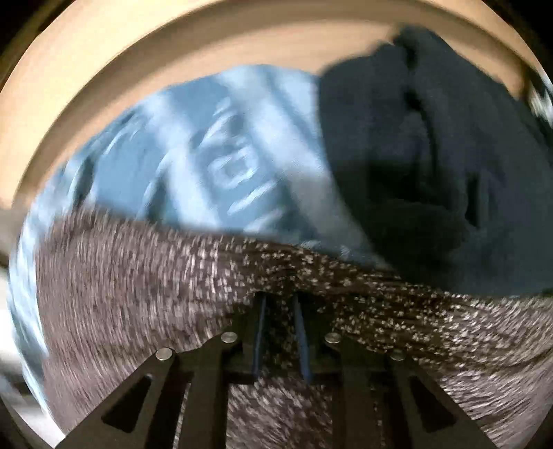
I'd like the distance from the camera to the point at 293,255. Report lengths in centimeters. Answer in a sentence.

The depth of the point at 293,255 is 10.9 cm.

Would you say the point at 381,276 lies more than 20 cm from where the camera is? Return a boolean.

false

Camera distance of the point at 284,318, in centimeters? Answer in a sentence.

The depth of the point at 284,318 is 10.4 cm.

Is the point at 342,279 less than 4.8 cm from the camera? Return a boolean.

false

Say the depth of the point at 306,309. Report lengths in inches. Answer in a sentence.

Measured from the camera, the point at 306,309 is 3.7 in away.

